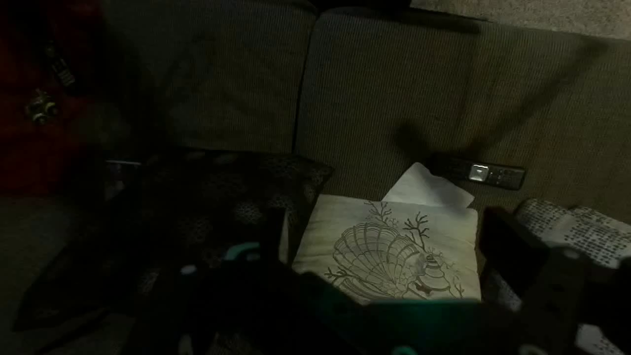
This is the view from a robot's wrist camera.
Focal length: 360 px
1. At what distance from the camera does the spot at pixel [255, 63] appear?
about 81.7 cm
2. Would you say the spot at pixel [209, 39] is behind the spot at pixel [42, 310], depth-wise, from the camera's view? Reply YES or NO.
YES
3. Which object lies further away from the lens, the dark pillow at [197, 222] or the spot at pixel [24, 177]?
the spot at pixel [24, 177]
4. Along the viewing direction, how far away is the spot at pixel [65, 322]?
about 67.0 cm
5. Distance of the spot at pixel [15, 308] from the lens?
about 68.1 cm
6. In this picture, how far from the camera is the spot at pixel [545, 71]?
about 71.7 cm
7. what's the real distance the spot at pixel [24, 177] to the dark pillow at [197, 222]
about 58.1 cm
